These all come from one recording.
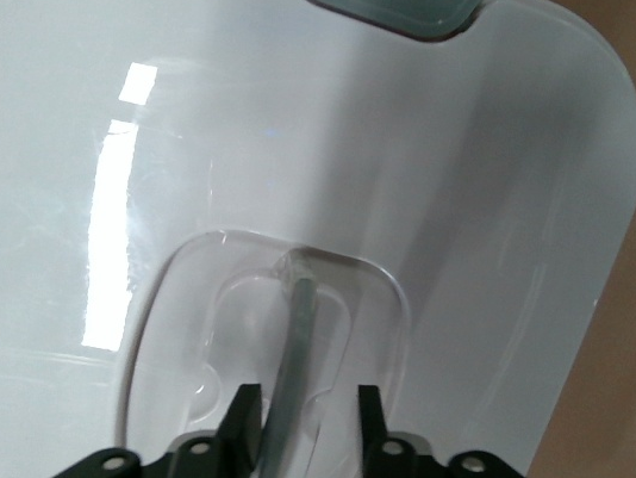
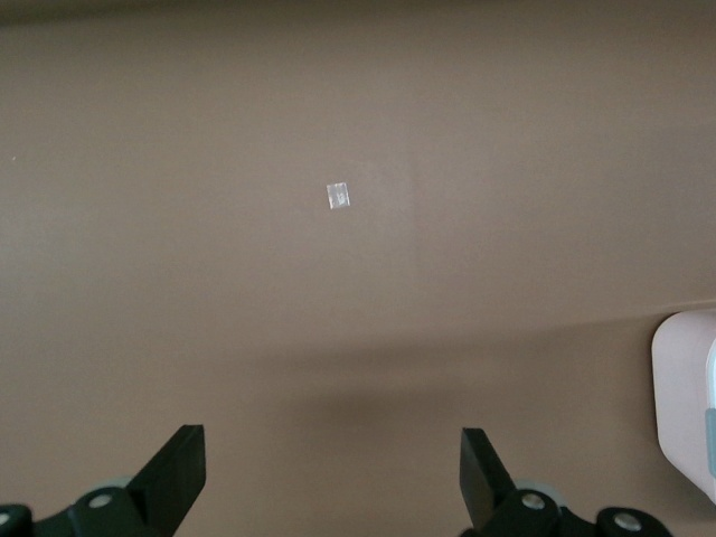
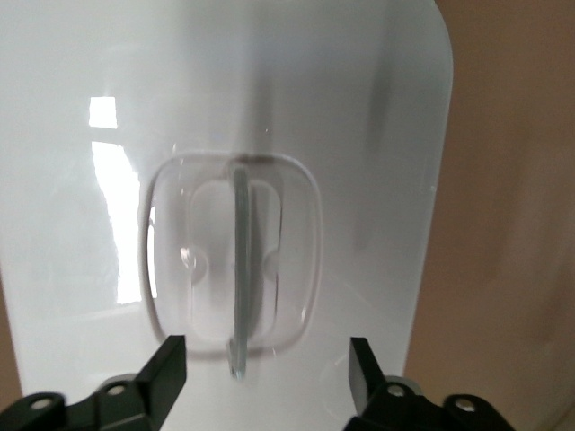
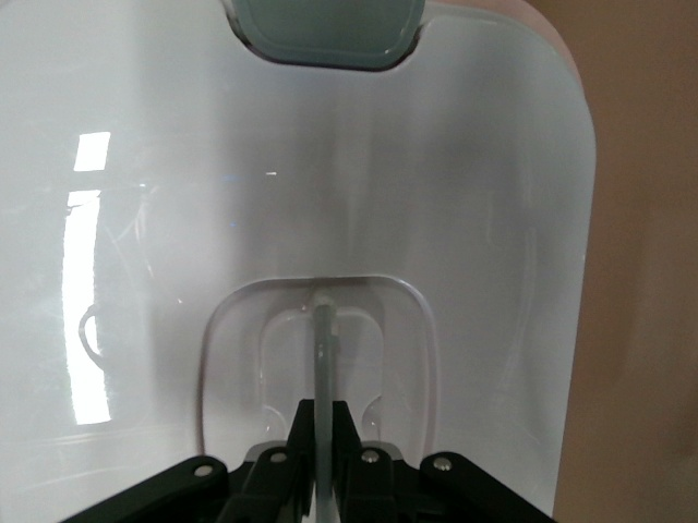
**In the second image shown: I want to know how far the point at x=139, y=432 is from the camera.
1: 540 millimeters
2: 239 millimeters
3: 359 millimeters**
1

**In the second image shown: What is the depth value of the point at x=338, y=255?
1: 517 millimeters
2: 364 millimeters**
1

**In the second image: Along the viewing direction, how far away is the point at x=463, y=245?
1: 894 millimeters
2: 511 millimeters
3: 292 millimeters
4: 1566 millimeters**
2

